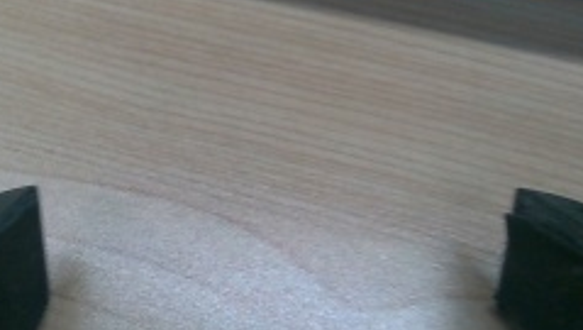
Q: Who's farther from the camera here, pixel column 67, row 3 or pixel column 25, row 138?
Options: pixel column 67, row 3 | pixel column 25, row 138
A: pixel column 67, row 3
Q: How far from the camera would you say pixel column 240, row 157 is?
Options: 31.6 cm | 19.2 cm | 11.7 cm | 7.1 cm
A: 11.7 cm
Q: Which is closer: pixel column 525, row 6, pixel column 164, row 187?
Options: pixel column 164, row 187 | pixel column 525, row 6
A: pixel column 164, row 187
